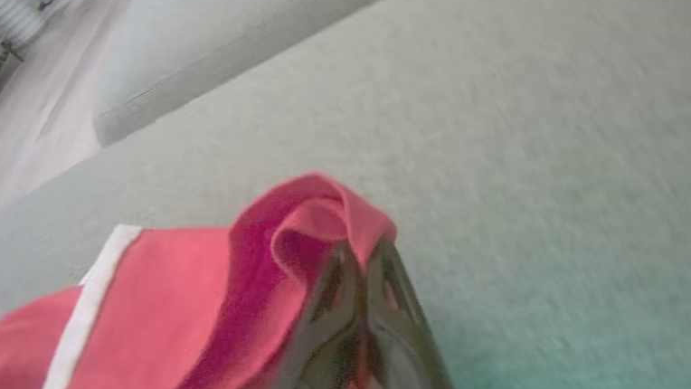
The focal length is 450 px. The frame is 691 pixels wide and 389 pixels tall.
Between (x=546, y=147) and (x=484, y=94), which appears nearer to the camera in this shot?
(x=546, y=147)

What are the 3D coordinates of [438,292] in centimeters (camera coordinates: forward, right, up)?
(14.6, 3.1, -3.3)

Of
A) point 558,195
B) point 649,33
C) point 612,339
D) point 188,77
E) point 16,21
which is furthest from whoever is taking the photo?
point 16,21

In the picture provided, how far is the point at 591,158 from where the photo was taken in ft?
0.488

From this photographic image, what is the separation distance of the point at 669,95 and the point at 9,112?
2.709 meters

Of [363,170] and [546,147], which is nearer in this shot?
[546,147]

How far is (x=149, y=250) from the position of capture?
166mm

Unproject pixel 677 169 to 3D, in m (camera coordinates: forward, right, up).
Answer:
(0.133, 0.103, 0.008)

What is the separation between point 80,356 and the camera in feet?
0.413

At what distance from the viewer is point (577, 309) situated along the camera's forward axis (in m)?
0.124

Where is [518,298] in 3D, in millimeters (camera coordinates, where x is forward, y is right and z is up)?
(133, 53, -32)

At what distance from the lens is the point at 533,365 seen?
0.121 meters

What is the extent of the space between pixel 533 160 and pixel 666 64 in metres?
0.060

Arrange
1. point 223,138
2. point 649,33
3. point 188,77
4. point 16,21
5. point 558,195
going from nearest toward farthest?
point 558,195 < point 649,33 < point 223,138 < point 188,77 < point 16,21

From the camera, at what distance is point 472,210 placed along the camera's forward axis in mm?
158

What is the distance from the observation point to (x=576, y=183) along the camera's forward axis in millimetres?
146

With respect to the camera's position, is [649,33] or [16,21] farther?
[16,21]

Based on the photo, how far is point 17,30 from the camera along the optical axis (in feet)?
9.532

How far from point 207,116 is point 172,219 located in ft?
0.316

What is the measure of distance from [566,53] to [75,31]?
9.673 ft

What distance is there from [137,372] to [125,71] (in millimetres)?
530

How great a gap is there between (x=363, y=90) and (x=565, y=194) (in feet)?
0.405

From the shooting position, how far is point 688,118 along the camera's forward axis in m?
0.142
